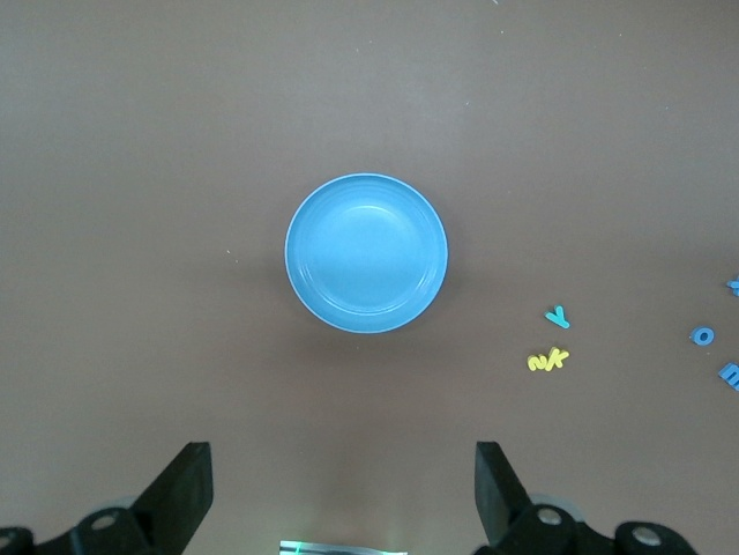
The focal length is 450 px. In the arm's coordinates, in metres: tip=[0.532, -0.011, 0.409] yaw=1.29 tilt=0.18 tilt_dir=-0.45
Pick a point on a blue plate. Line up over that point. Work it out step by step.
Blue plate: pixel (365, 251)
Where the gripper would land: (374, 245)
Gap right in the image ~ -0.012 m
Gap up in the image ~ -0.006 m
Image right, in the arm's axes = (cos(yaw), sin(yaw)) = (cos(1.29), sin(1.29)) = (0.277, 0.961)
Image up, in the arm's axes = (-sin(yaw), cos(yaw)) = (-0.961, 0.277)
Move = gap right * image right + gap up * image up = -0.012 * (0.277, 0.961) + (-0.006) * (-0.961, 0.277) = (0.002, -0.013) m
Target = tip + move = (0.532, -0.011) + (0.002, -0.013) = (0.534, -0.024) m
Distance to move = sqrt(0.002**2 + (-0.013)**2) = 0.013 m
Lined up before the move (within 0.02 m)? 0.013 < 0.02, so yes
